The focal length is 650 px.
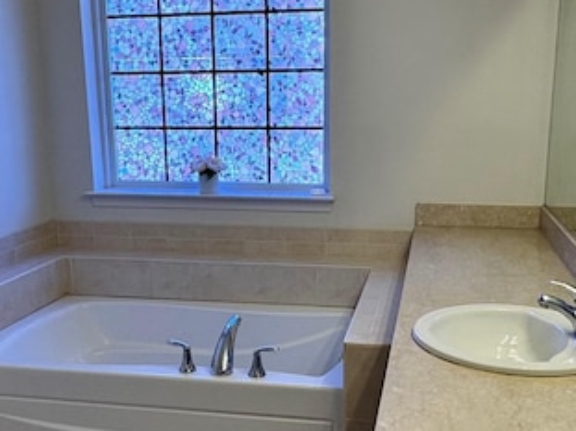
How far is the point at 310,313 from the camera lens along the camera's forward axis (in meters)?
3.00

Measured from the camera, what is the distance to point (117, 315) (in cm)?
320

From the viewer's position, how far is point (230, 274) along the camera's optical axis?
317 centimetres

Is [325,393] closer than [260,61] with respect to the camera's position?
Yes

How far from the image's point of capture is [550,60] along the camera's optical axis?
292 centimetres

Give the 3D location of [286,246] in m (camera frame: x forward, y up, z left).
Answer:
(3.27, -0.16, 0.01)

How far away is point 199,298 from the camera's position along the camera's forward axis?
10.5 feet

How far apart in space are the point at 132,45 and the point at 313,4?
3.15ft

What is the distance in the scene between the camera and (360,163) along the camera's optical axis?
316 cm

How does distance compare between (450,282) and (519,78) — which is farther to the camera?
(519,78)

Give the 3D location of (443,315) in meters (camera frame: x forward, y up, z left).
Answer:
(1.74, -0.27, -0.42)

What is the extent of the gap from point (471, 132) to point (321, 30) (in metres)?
0.87

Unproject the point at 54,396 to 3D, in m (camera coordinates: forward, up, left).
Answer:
(2.33, -0.66, 0.84)

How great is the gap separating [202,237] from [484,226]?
1.39 m

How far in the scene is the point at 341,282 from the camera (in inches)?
119

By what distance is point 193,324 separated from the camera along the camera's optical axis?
10.2 ft

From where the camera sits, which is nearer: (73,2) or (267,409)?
(267,409)

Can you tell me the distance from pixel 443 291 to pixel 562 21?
58.5 inches

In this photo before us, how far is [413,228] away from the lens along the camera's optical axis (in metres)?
3.13

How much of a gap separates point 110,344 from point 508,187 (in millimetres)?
2055

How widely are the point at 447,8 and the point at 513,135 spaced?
643mm
